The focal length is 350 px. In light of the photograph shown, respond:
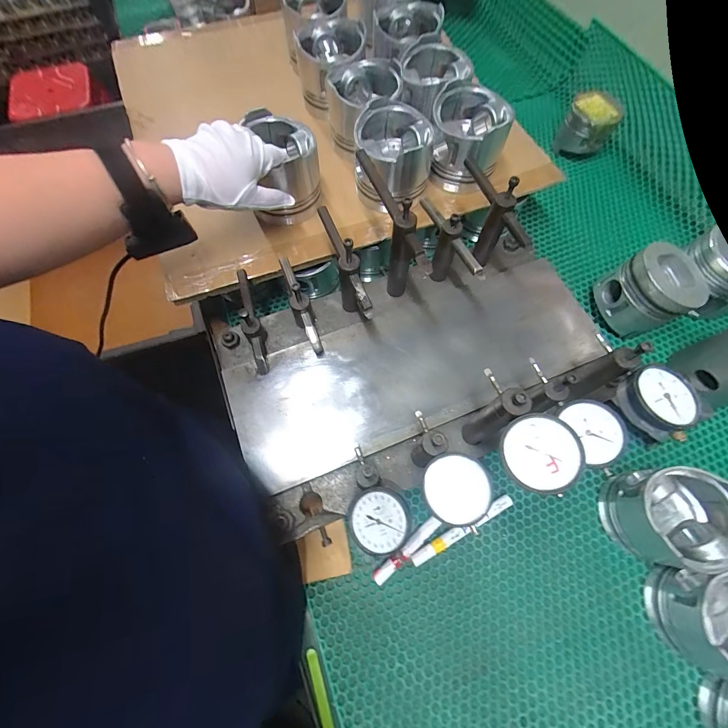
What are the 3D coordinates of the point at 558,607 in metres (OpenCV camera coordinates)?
(0.234, 0.293, 0.417)

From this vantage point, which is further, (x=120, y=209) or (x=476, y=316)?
(x=476, y=316)

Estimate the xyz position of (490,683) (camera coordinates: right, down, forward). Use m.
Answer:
(0.143, 0.359, 0.391)

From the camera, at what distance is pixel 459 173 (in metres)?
0.516

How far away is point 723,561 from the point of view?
361mm

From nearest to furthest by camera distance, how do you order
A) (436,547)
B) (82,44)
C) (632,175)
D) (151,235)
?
(151,235) < (436,547) < (632,175) < (82,44)

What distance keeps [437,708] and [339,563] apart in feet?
0.595

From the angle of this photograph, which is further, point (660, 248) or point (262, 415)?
point (660, 248)

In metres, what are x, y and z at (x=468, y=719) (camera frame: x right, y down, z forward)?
(0.114, 0.388, 0.379)

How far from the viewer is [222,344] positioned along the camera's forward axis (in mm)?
421

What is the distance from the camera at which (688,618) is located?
0.406 m

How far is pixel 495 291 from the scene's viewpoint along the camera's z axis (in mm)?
442

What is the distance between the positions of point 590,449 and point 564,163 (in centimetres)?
68.7

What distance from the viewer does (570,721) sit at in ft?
1.239

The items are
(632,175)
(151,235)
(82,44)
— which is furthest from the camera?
(82,44)

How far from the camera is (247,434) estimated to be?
14.56 inches

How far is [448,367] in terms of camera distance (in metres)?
0.394

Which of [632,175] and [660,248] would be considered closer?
[660,248]

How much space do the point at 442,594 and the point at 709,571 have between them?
0.905ft

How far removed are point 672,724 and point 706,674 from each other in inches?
2.60

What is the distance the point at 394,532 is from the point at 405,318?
0.244 m

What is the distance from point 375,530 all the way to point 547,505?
0.281 meters

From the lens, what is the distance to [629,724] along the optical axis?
0.378 m
